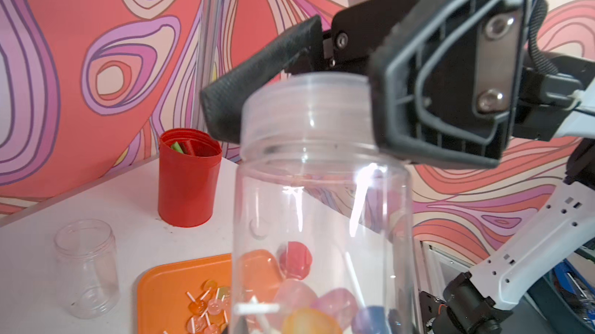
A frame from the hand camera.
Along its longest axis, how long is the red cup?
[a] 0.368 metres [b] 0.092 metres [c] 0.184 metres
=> [c] 0.184 metres
